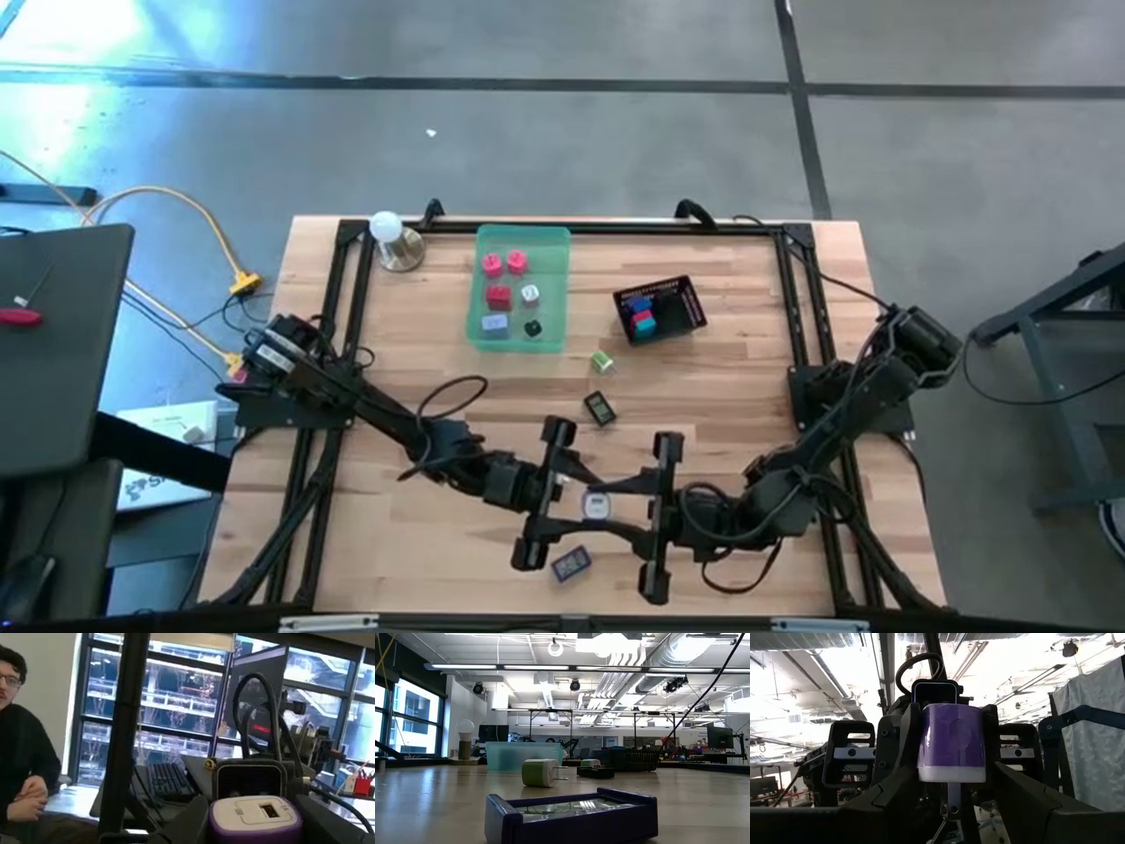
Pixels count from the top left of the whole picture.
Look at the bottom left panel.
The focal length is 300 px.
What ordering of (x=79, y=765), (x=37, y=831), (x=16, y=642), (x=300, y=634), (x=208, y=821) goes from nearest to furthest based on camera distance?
(x=208, y=821) < (x=37, y=831) < (x=16, y=642) < (x=300, y=634) < (x=79, y=765)

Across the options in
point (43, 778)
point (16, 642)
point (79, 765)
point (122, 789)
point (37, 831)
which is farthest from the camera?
point (79, 765)

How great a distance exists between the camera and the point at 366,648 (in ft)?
10.23

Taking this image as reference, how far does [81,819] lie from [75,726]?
2291 millimetres

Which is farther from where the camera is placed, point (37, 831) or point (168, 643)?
point (168, 643)

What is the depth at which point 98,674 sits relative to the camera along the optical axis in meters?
3.34

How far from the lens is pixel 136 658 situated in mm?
516

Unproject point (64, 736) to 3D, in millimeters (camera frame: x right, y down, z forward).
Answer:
(-1226, -12, 3200)

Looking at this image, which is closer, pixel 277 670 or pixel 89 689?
pixel 277 670

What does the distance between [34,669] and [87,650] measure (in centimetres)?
55.3

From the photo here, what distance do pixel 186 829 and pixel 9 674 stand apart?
4.694 feet

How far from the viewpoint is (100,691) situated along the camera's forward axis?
336.2 cm

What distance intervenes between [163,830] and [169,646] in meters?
3.33

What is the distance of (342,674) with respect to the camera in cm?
322.0

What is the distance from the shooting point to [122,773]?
0.54 meters

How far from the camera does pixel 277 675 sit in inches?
37.02

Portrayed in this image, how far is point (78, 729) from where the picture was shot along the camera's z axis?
341.4cm

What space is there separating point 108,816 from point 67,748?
2903 millimetres

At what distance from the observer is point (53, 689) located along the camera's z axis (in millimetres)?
3089

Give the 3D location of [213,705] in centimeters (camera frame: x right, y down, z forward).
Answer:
(29.8, -36.1, 330.2)

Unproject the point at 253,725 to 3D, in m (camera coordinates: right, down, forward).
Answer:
(0.239, -0.046, 1.047)

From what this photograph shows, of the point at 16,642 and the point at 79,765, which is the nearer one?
the point at 16,642

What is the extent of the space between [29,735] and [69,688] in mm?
1901
